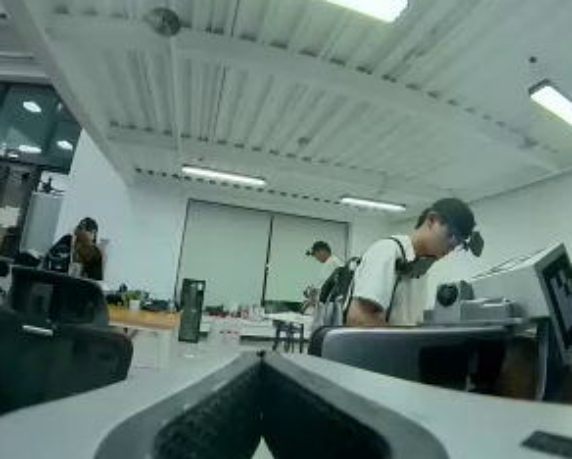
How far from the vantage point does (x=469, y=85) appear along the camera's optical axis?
2.305m

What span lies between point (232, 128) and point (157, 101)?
3.179 feet

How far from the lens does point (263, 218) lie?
16.424 ft

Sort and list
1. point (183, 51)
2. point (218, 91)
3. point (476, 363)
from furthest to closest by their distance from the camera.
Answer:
point (218, 91) > point (183, 51) > point (476, 363)

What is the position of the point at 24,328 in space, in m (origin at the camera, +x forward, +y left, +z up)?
(0.654, 0.748, -0.306)

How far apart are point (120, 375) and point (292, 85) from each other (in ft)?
8.437

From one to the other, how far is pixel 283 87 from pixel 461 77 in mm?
1605

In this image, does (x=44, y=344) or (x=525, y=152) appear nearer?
(x=44, y=344)

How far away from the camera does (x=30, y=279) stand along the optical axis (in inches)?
27.66

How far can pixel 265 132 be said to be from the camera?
3.509 m

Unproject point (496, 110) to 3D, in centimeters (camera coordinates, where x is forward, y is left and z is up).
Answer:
(259.7, -218.3, 116.7)

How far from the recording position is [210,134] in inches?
144.11

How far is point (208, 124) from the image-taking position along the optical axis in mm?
3382

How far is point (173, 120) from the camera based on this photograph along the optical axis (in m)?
3.214

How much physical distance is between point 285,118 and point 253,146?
0.907m

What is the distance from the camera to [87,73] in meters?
2.297

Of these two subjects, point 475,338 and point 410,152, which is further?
point 410,152

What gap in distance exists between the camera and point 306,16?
177.4 centimetres

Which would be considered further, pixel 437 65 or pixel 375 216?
pixel 375 216

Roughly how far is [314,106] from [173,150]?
1981 mm

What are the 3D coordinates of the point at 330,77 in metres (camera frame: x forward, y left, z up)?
(2.255, -0.382, 1.243)

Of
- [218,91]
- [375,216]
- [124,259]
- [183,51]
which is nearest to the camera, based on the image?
[183,51]

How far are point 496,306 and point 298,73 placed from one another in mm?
2384
